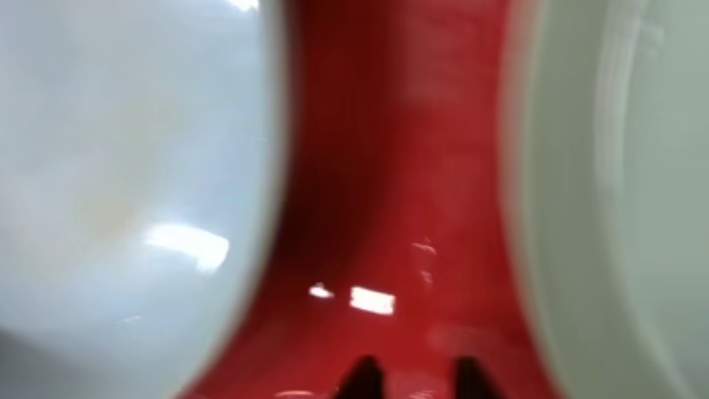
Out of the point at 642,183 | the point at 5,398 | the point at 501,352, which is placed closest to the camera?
the point at 642,183

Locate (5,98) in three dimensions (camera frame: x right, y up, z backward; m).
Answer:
(-0.076, 0.022, -0.129)

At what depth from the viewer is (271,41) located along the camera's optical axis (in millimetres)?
100

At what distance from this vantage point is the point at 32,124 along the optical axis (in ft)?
0.420

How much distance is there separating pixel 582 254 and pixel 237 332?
0.078 m

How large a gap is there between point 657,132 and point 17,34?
0.414ft

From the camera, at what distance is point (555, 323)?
0.097 m

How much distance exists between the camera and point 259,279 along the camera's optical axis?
12.2 centimetres

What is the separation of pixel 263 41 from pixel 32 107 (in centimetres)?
6.0

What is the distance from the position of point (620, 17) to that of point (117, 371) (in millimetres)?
136

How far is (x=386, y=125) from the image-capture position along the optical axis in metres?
0.099

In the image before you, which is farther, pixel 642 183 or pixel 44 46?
pixel 44 46

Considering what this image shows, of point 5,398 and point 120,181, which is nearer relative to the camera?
point 120,181

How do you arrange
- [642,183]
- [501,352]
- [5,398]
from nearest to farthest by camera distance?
[642,183]
[501,352]
[5,398]

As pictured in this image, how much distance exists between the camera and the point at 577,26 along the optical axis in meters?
0.081

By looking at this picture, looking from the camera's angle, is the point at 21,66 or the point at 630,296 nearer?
the point at 630,296

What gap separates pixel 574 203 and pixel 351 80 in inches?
1.76

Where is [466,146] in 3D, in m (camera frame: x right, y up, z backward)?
(0.020, 0.009, -0.094)

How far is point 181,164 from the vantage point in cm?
11.6

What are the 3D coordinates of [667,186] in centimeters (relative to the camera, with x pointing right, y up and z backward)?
(5.0, 0.2, -8.3)

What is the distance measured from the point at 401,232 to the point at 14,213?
3.78 inches

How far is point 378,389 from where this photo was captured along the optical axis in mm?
81

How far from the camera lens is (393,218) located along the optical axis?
0.105 metres
